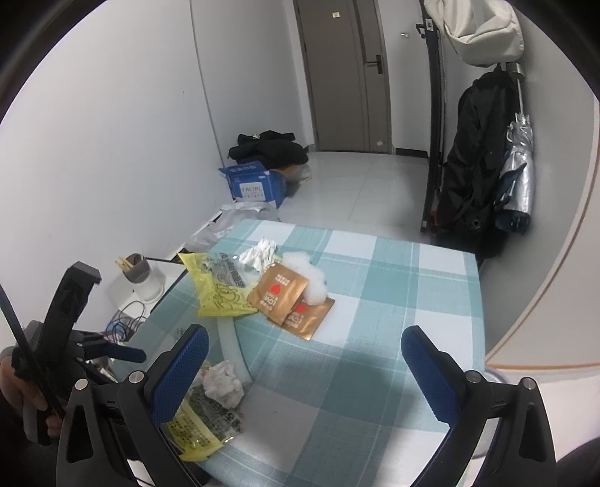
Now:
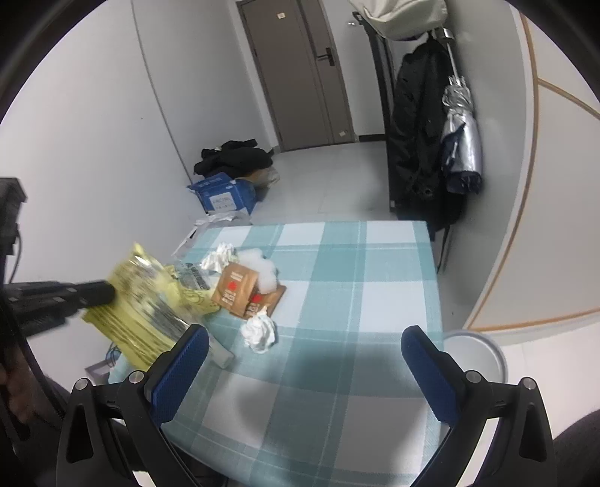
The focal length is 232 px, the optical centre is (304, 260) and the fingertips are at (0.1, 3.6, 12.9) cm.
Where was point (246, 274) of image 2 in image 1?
[294, 280]
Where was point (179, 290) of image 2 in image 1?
[214, 284]
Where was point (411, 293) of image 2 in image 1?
[459, 328]
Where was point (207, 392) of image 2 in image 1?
[237, 409]
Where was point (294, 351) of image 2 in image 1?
[339, 374]
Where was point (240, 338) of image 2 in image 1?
[277, 350]
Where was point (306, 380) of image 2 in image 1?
[350, 407]
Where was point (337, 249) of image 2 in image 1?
[389, 268]
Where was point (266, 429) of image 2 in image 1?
[299, 454]
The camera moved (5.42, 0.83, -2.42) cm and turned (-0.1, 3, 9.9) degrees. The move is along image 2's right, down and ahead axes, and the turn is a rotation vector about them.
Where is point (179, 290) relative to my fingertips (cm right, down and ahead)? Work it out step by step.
Match in image 1: (214, 284)
Lens distortion: too large to triangulate
Estimated depth ≈ 28.3 cm
Right of the camera ≈ -17.2 cm
Down from the camera ≈ 4.2 cm
From the fingertips = (right, down, depth) - fingertips = (-17.2, 4.2, 28.3) - (0.1, 3.6, 12.9) = (-17.3, 0.6, 15.4) cm
If I closed now, would that point be between the fingertips? no
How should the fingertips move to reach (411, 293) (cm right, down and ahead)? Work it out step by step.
Match in image 1: (459, 328)
Lens distortion: too large to triangulate
Estimated depth ≈ 25.0 cm
Right of the camera ≈ 12.5 cm
Down from the camera ≈ 3.9 cm
From the fingertips = (right, down, depth) - fingertips = (12.5, 3.9, 25.0) - (0.1, 3.6, 12.9) = (12.4, 0.3, 12.1) cm
If I closed now, would that point be between the fingertips? no
